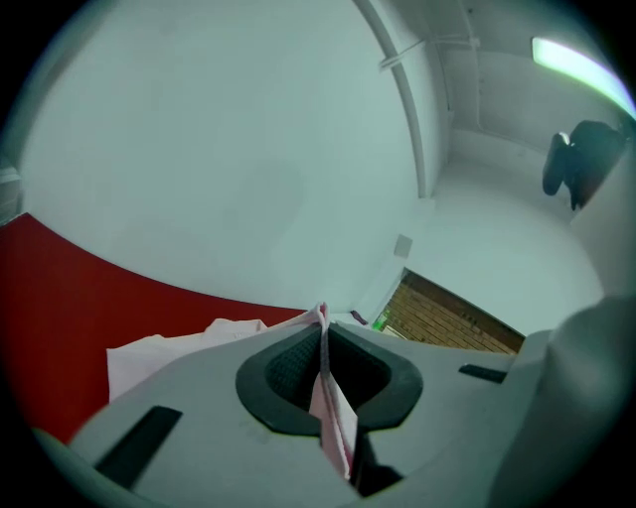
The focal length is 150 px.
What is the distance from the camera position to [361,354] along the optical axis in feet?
0.232

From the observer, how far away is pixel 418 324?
1.219 meters

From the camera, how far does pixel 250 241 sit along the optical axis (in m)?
0.448

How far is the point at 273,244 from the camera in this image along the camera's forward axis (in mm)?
511

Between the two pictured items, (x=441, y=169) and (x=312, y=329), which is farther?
(x=441, y=169)

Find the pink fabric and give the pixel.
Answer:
(328, 407)

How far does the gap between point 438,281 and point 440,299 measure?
0.715 ft

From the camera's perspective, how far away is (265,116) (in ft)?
1.022

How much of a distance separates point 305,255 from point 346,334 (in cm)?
55.5

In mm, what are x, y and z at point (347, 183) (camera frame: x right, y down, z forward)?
(111, -299, 620)

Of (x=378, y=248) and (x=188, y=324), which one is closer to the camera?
(x=188, y=324)

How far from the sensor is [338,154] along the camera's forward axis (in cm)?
52.1

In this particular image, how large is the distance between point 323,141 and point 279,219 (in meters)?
0.316

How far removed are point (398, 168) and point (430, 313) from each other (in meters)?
1.307

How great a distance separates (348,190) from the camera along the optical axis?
643 millimetres

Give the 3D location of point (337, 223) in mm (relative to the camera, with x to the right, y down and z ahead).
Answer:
(72, -128, 688)

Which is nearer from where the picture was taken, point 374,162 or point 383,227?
point 374,162

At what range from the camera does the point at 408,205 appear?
1233 millimetres
